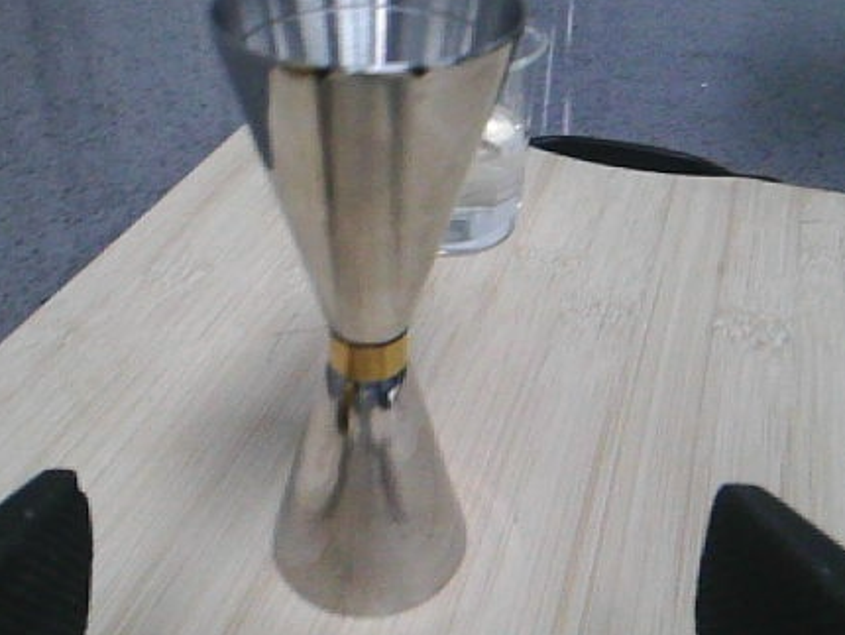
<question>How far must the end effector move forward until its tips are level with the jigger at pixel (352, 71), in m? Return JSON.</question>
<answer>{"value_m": 0.026}</answer>
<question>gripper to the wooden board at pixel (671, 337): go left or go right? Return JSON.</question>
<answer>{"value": "right"}</answer>
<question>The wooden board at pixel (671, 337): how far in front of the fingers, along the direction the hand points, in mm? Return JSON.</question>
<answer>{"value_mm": 142}</answer>
